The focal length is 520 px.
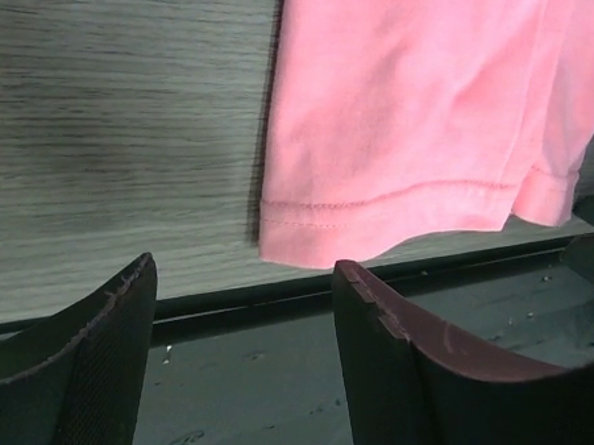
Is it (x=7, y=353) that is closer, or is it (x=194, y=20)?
(x=7, y=353)

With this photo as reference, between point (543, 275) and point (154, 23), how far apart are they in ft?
0.870

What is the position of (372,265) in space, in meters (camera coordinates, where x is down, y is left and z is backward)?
(0.018, -0.032, -0.229)

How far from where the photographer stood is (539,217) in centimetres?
23.2

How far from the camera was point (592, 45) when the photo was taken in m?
0.222

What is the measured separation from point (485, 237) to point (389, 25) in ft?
0.436

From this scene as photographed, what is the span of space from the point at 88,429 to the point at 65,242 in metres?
0.079

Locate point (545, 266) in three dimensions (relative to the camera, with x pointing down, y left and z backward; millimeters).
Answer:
(25, -142, -307)

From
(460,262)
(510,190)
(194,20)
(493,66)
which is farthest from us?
(460,262)

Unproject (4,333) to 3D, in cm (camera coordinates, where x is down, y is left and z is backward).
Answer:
(3.5, 9.1, -15.6)

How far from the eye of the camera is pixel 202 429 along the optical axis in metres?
0.219

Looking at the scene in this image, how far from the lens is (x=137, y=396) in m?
0.123

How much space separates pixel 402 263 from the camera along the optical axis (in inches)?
9.51

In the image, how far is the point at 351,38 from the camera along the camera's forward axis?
16.5cm

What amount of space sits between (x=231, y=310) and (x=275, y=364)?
3.8 centimetres

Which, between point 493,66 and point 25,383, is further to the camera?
point 493,66

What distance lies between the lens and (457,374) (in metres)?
0.067

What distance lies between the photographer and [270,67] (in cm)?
15.7

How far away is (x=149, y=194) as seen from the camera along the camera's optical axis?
157 millimetres

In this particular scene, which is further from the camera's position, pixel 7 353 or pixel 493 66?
pixel 493 66

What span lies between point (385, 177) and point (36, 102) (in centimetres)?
11.4

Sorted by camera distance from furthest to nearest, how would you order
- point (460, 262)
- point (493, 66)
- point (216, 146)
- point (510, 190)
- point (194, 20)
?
point (460, 262) → point (510, 190) → point (493, 66) → point (216, 146) → point (194, 20)

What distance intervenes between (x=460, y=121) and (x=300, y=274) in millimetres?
85
